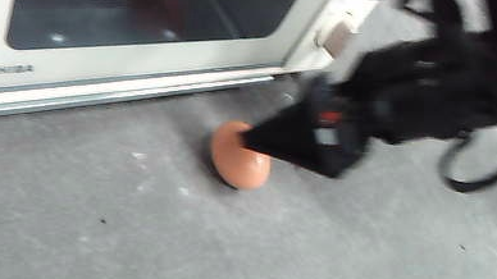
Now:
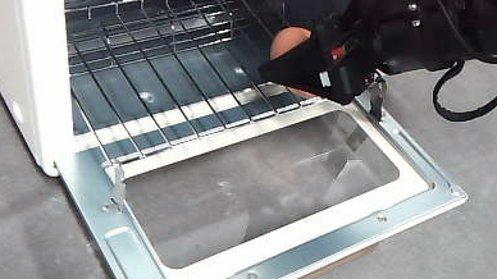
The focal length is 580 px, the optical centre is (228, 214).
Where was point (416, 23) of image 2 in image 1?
moved
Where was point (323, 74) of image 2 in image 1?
moved
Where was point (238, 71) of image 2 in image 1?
[169, 34]
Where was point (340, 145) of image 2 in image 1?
hidden
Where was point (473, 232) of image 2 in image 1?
[382, 240]
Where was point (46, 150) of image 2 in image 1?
out of view
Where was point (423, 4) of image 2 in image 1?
moved
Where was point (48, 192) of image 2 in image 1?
out of view
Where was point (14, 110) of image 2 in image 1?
out of view
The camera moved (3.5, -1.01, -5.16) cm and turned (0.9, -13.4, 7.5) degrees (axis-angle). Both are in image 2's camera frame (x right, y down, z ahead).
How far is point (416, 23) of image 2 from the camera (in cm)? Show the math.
In image 1: it moved, so can't triangulate
Depth ≈ 37.7 cm
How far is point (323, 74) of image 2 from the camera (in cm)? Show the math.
In image 1: it moved, so can't triangulate
Depth ≈ 44.4 cm
